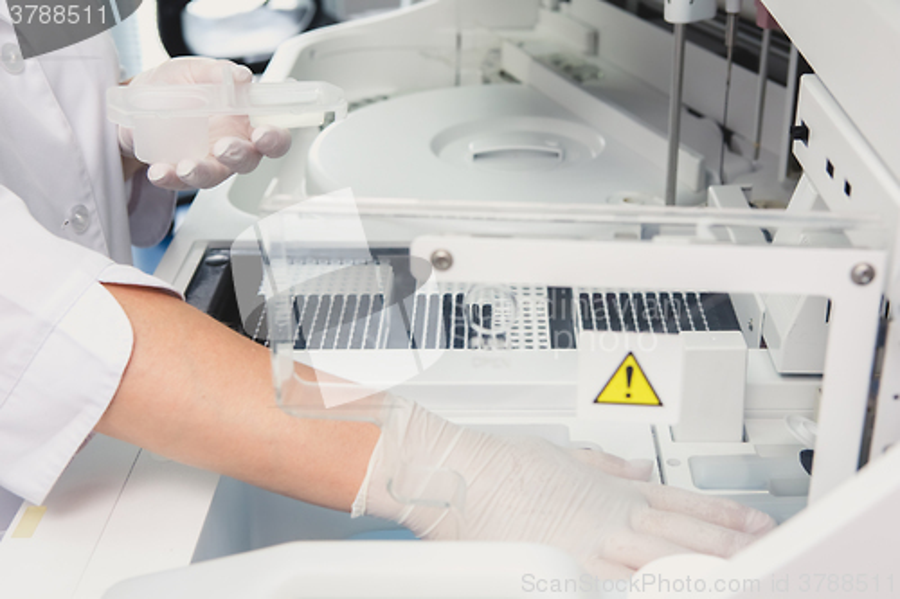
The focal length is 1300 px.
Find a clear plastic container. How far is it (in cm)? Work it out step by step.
Pixel: (198, 103)
Edge pixels: (112, 121), (344, 99)
Apparent size = √((344 - 112)² + (121 - 99)²) = 233 px
Actual size ≈ 15.4 cm
Distance from the camera = focal length · actual size / apparent size = 1300 · 15.4 / 233 = 85.9 cm
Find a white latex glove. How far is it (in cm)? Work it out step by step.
Pixel: (548, 499)
Edge pixels: (371, 463), (771, 527)
Apparent size = √((771 - 371)² + (527 - 463)²) = 405 px
Actual size ≈ 23.8 cm
Distance from the camera = focal length · actual size / apparent size = 1300 · 23.8 / 405 = 76.4 cm
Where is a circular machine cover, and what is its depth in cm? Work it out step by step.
Pixel: (477, 150)
Edge pixels: (315, 143), (661, 171)
Apparent size = √((661 - 315)² + (171 - 143)²) = 347 px
Actual size ≈ 35.6 cm
Distance from the camera = focal length · actual size / apparent size = 1300 · 35.6 / 347 = 133.4 cm
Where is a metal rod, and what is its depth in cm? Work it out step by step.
Pixel: (675, 114)
Edge pixels: (670, 204), (681, 24)
Apparent size = √((681 - 670)² + (204 - 24)²) = 180 px
Actual size ≈ 13.8 cm
Distance from the camera = focal length · actual size / apparent size = 1300 · 13.8 / 180 = 99.7 cm
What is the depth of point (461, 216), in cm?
64.9
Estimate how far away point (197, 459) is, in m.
0.778
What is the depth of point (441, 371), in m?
0.755
